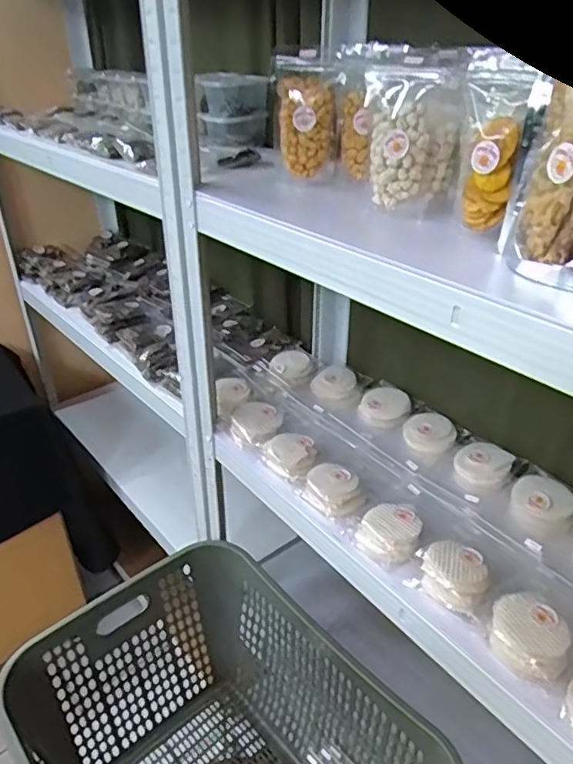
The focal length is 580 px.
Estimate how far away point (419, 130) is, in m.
0.604
